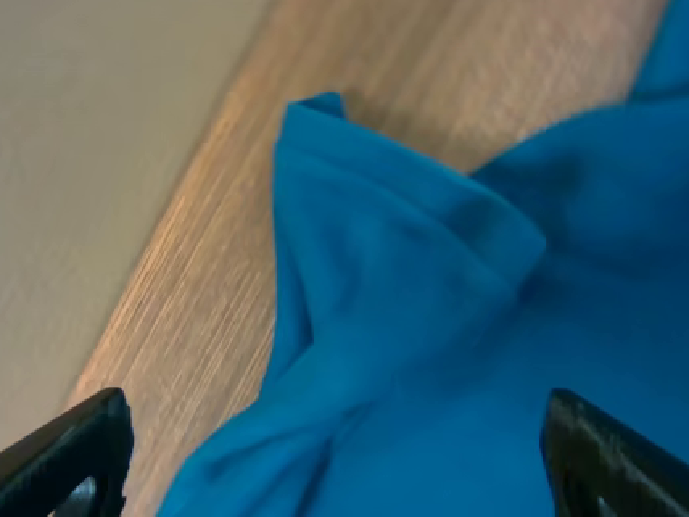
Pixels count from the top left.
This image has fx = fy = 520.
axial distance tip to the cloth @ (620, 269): 7.5 cm.
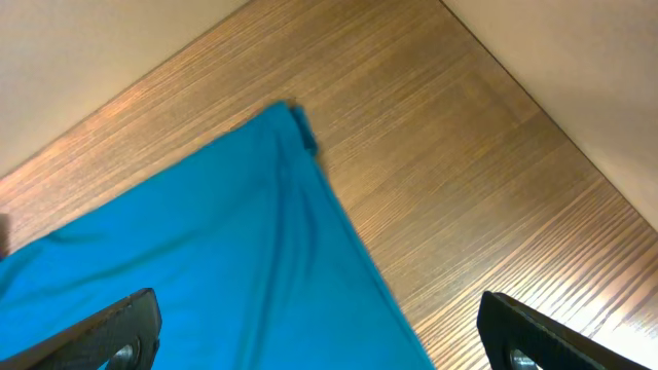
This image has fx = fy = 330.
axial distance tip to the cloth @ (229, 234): 30.3 cm.
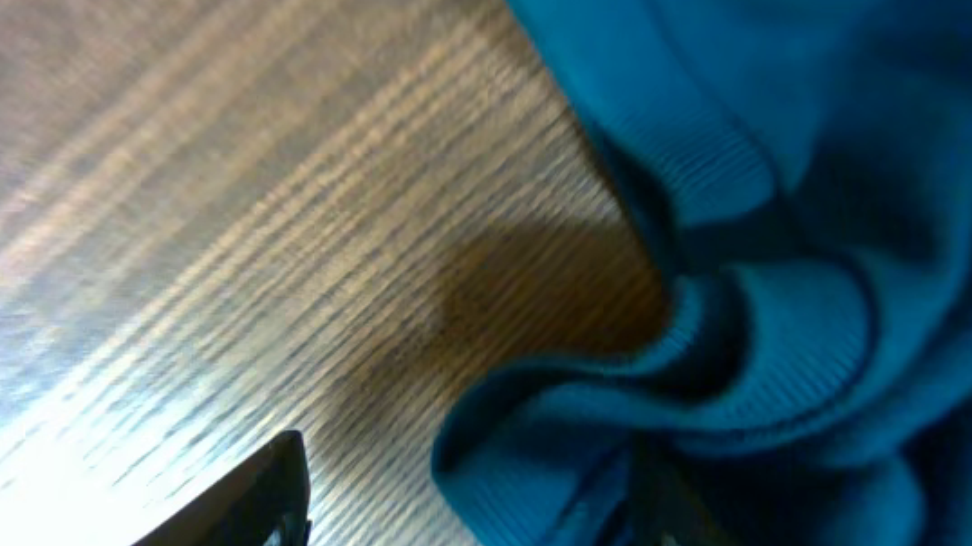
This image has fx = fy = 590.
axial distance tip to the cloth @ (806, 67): 3.7 cm.
